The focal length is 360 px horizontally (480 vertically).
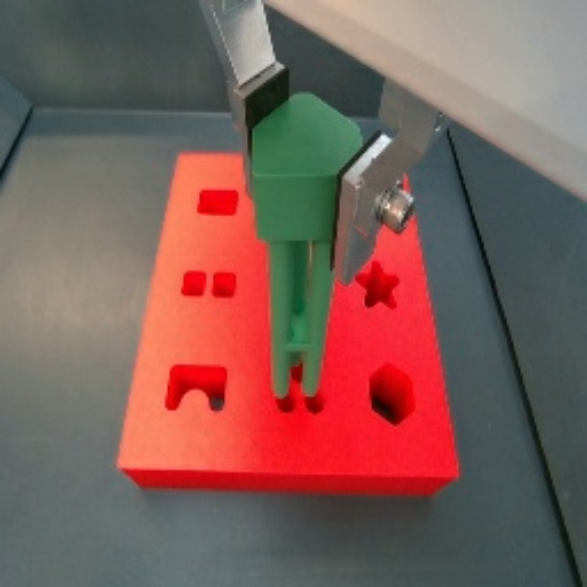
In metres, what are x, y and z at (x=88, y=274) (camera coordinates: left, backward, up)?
(0.197, -0.352, 0.014)

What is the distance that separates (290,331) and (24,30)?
1.419 ft

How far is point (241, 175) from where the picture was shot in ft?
1.128

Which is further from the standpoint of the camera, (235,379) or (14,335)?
(14,335)

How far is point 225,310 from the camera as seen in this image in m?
0.283

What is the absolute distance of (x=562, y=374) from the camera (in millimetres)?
292

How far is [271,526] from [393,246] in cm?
19.9

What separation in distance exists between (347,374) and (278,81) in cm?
17.5

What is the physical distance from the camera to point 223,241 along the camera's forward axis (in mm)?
310

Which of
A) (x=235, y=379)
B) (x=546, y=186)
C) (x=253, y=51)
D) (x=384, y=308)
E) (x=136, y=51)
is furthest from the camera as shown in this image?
(x=136, y=51)

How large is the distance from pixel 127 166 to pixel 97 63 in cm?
10.3

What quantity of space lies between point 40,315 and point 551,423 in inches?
17.86

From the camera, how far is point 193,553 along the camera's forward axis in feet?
0.842

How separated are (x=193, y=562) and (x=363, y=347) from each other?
0.171m

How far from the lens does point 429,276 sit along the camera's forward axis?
36.6cm

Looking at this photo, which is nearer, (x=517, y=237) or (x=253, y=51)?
(x=253, y=51)

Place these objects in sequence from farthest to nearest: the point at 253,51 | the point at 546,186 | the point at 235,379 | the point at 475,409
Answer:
the point at 546,186, the point at 475,409, the point at 235,379, the point at 253,51

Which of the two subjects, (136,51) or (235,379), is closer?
(235,379)

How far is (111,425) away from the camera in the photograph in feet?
0.959

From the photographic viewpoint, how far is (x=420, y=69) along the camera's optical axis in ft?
0.232

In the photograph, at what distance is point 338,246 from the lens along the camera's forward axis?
13.2 centimetres

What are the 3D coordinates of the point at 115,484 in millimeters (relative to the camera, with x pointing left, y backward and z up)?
(132, -274, -111)

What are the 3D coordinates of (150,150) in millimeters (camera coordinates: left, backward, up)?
(165, -429, 129)
